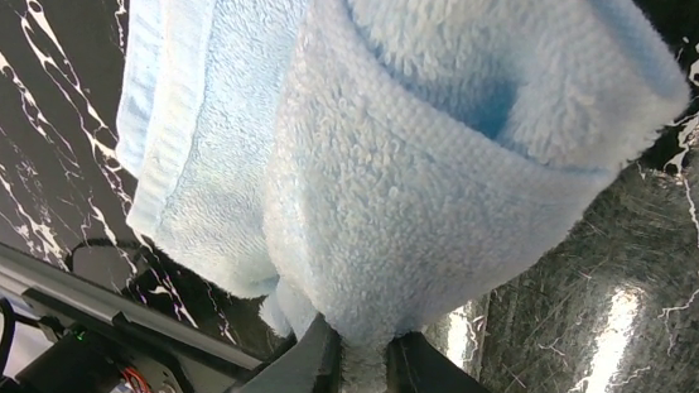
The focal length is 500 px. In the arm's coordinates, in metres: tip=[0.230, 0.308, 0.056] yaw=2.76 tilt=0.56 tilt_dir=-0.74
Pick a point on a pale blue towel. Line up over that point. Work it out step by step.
Pale blue towel: pixel (473, 86)
Where the gripper would land: (430, 233)
Gap right in the image: about 0.026 m
Gap up in the image: about 0.075 m
Image right, in the arm's axes = (cos(yaw), sin(yaw)) = (cos(2.76), sin(2.76)) = (-0.928, 0.372)
Image up, in the arm's axes = (-sin(yaw), cos(yaw)) = (-0.372, -0.928)
Move = gap right * image right + gap up * image up = 0.026 * (-0.928, 0.372) + 0.075 * (-0.372, -0.928) = (-0.052, -0.060) m
New position = tip + move = (0.230, 0.308) + (-0.052, -0.060) = (0.178, 0.248) m
Length of the move = sqrt((-0.052)^2 + (-0.060)^2) = 0.079 m
Lined up before the move (within 0.02 m)? 0.079 >= 0.02, so no
